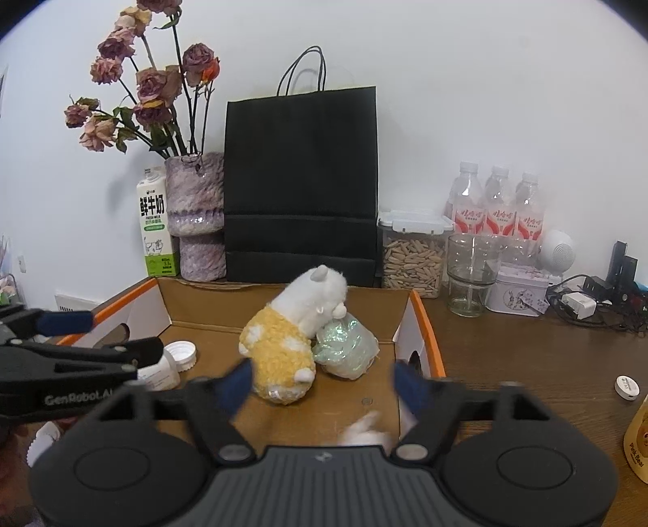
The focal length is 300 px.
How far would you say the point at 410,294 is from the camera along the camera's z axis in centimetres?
31.7

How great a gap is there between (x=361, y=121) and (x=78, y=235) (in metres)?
0.933

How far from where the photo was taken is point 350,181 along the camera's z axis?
415mm

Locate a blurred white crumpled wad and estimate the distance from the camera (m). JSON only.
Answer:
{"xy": [365, 433], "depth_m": 0.224}

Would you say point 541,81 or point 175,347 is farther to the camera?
point 541,81

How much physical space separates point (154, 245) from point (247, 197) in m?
0.252

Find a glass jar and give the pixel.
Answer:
(470,275)

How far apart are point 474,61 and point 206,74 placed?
1.503 ft

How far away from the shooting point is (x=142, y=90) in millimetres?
318

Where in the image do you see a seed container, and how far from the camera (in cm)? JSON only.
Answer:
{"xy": [413, 251], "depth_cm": 44.0}

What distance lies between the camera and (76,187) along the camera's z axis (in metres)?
0.664

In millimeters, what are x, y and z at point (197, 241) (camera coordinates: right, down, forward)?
(-234, -93, 514)

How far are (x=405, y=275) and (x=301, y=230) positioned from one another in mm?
176

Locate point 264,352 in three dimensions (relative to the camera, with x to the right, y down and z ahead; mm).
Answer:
(-50, 49, 242)

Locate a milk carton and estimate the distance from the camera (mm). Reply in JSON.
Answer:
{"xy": [155, 227], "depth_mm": 536}

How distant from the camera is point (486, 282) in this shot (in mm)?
408

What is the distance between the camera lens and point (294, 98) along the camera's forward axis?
0.392m

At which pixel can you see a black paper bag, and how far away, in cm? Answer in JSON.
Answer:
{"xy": [299, 183], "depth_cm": 43.7}

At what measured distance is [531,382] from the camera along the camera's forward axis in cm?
26.4

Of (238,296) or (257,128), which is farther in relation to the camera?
(257,128)

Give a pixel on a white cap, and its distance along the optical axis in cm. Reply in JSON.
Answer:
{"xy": [184, 354], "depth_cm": 29.5}

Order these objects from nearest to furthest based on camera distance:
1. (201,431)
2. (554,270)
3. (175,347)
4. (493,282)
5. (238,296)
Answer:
1. (201,431)
2. (175,347)
3. (238,296)
4. (493,282)
5. (554,270)

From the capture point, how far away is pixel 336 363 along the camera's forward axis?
0.875 feet
